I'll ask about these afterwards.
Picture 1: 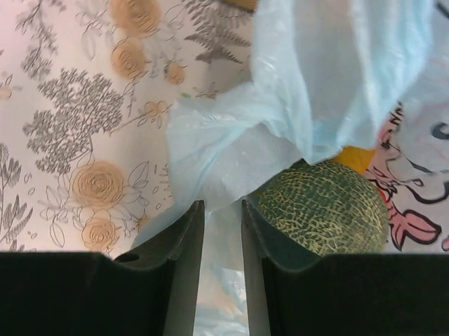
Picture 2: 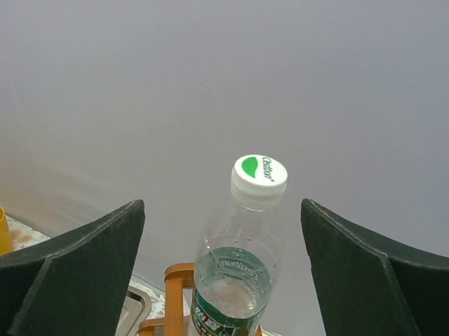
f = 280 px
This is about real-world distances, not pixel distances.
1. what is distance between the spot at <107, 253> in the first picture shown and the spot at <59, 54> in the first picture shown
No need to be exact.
16 cm
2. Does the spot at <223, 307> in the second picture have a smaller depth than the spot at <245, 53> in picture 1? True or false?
True
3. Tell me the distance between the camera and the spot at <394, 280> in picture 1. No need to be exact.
3 cm
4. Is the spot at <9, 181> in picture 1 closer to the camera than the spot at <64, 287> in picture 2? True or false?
False
